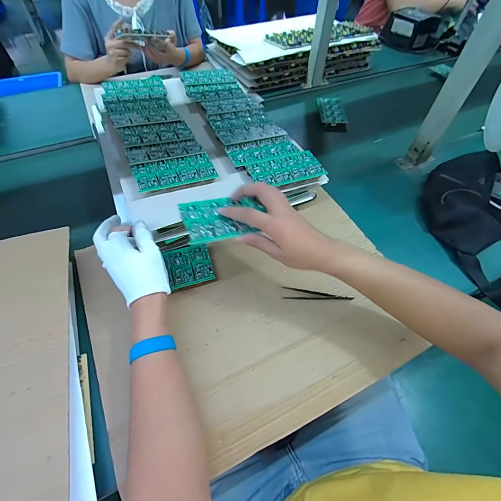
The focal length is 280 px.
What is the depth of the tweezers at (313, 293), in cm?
46.8
